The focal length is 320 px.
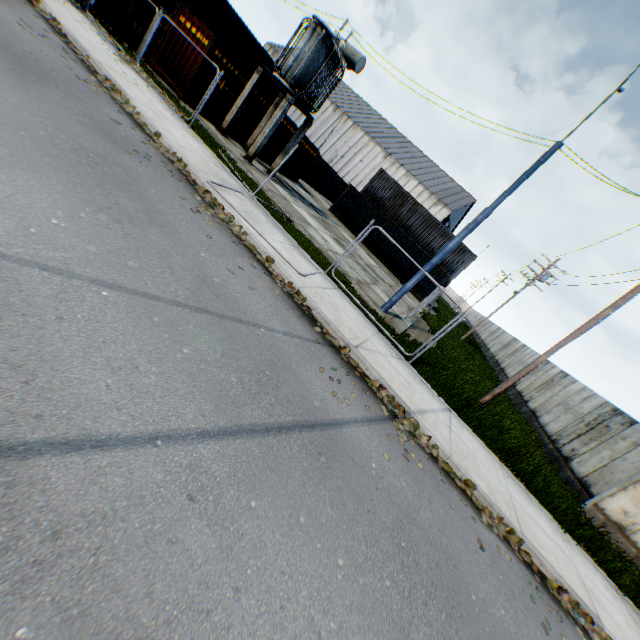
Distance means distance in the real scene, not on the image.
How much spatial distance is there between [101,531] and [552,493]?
11518mm

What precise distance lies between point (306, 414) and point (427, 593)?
2.38m

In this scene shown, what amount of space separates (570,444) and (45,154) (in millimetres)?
18693

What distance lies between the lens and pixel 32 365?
94.1 inches

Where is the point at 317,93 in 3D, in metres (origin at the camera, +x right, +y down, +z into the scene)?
(-0.12, -10.95, 15.48)

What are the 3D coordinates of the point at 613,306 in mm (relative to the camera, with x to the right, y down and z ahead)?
(9408, -433, 10258)

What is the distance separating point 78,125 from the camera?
587 cm

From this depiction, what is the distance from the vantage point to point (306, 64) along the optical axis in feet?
47.6

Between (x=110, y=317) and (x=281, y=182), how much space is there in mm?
18279

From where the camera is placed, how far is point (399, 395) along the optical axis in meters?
6.96

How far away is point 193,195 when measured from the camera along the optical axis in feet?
24.6

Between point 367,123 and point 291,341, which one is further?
point 367,123

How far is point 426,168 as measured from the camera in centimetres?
5791

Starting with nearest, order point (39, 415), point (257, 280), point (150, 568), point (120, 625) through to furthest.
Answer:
point (120, 625), point (150, 568), point (39, 415), point (257, 280)

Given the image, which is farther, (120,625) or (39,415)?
(39,415)

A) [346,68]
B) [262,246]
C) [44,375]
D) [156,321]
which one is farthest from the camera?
[346,68]

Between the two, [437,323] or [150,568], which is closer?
[150,568]

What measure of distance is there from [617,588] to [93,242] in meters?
13.4

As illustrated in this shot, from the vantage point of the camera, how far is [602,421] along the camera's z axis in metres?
13.3

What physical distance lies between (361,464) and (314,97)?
16992mm

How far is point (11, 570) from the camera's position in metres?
1.63

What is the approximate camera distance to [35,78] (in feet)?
19.7

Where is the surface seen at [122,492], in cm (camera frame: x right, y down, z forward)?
(-136, 119, 221)
